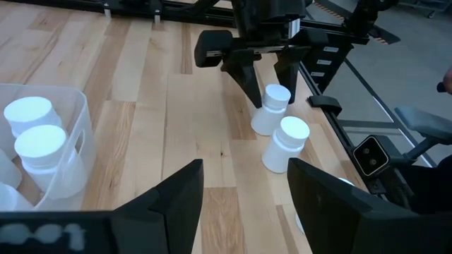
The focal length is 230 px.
Question: What advance is still needed to bring the fingertips level with the bottle cap at 277,96?
A: 10.6 centimetres
B: 38.9 centimetres
C: 20.3 centimetres
D: 5.5 centimetres
Answer: C

Question: how far is the bottle cap at 277,96 off the gripper centerline, left or right?
A: left: 5.4 centimetres
B: right: 5.4 centimetres
Answer: B

